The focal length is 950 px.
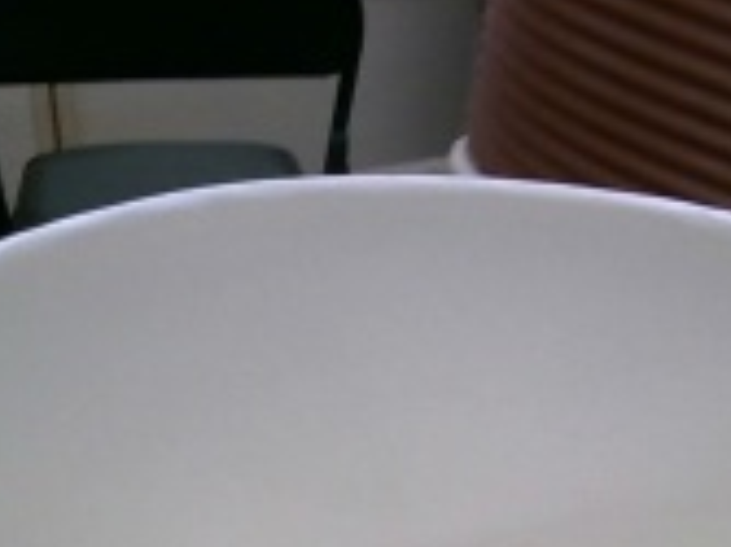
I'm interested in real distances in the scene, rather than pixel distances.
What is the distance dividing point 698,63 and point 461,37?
186.9 cm

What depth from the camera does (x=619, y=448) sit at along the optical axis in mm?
92

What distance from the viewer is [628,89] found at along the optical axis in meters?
0.141

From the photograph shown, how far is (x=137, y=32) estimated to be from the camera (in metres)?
1.030

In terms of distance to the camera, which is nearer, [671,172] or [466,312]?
[466,312]

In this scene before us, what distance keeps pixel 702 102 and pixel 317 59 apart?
990 mm

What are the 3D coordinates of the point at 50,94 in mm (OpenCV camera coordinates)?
(-518, -293, 1570)

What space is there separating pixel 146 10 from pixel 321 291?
3.261 ft

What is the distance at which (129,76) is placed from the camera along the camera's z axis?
42.24 inches

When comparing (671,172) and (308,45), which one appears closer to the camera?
(671,172)

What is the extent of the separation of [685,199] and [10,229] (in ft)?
3.846

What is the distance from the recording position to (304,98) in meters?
1.800

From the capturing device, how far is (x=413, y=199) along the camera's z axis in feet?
0.299

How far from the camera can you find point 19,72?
104.3cm

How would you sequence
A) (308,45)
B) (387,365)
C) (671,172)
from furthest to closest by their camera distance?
(308,45)
(671,172)
(387,365)

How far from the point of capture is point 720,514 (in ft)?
0.289

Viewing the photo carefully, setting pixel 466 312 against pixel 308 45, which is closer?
pixel 466 312

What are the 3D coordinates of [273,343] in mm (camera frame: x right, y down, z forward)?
(-8, 6, 85)

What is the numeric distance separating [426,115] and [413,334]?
1.913 m

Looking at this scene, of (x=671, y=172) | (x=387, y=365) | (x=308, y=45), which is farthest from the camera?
(x=308, y=45)

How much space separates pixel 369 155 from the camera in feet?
6.337

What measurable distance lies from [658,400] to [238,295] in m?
0.041

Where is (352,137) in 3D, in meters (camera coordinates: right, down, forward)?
(-0.027, -0.265, 1.895)
